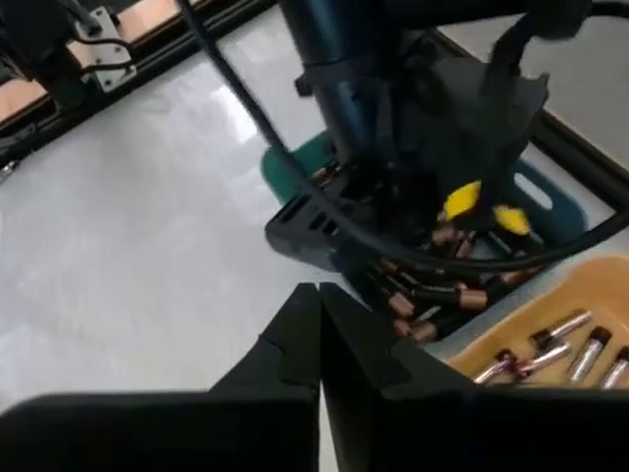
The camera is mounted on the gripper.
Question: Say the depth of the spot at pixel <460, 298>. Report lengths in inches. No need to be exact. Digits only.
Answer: 12

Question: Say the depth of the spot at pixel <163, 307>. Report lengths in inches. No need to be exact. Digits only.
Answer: 15

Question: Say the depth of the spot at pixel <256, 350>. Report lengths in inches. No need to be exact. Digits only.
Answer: 3

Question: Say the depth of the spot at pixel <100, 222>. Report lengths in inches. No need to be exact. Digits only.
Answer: 18

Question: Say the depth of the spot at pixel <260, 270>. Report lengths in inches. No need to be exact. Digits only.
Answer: 15

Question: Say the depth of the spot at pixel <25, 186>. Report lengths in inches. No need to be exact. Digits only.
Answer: 20

